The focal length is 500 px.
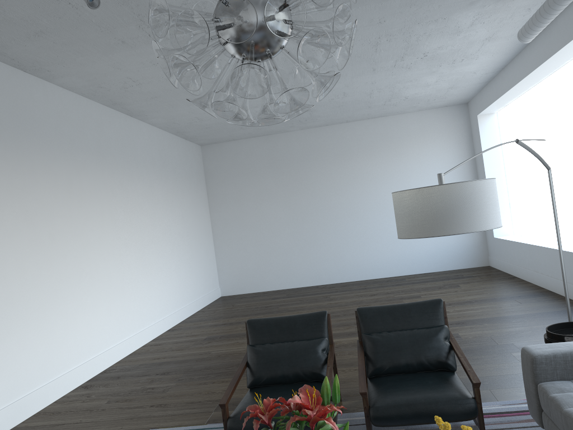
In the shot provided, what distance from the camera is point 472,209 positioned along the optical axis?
1933 millimetres

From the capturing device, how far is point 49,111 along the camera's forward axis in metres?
5.28

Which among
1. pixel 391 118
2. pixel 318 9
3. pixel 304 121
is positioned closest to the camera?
pixel 318 9

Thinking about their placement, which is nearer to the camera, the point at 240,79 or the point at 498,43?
the point at 240,79

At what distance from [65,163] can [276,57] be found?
8.54 feet

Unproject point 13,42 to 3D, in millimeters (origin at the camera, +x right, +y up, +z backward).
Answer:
(-2327, 1473, -4234)

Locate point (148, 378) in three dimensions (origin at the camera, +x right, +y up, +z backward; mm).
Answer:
(-1410, -1667, -5053)

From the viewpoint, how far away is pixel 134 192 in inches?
278

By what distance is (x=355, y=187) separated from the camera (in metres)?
10.1

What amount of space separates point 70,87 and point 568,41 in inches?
214

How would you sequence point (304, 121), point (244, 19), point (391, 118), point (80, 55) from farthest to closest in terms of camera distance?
point (391, 118)
point (304, 121)
point (80, 55)
point (244, 19)

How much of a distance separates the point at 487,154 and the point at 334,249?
3436 millimetres

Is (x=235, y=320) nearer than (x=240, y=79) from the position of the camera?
No

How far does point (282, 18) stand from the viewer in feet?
3.75

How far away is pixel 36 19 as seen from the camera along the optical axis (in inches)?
152

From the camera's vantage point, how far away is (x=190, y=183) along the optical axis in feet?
31.3

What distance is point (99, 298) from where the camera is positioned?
18.9 ft

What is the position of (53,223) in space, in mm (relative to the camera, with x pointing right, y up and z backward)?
(-2386, -89, -5080)

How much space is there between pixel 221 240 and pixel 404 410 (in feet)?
26.3

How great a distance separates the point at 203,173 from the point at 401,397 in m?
8.26

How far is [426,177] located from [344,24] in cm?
908

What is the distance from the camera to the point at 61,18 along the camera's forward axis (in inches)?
154

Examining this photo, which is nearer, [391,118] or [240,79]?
[240,79]
